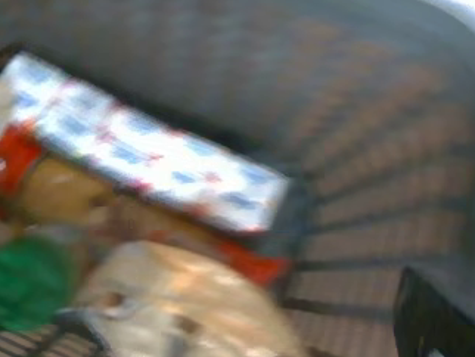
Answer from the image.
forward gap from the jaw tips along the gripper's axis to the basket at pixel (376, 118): 244 mm
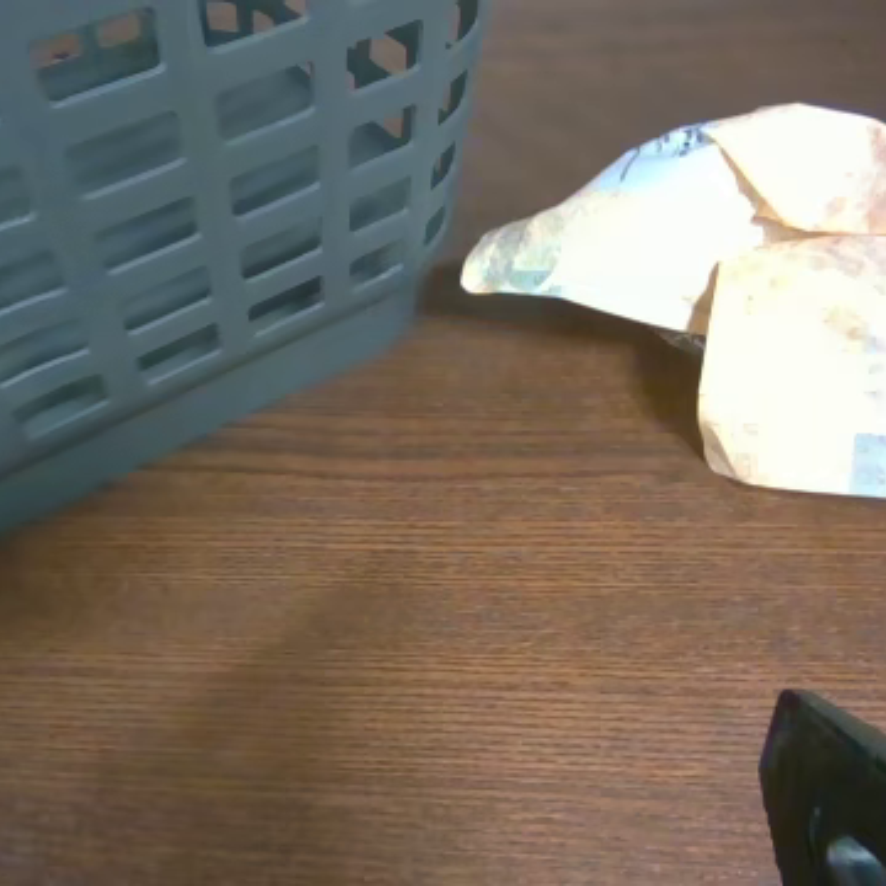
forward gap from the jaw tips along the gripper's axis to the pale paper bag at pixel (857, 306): 167 mm
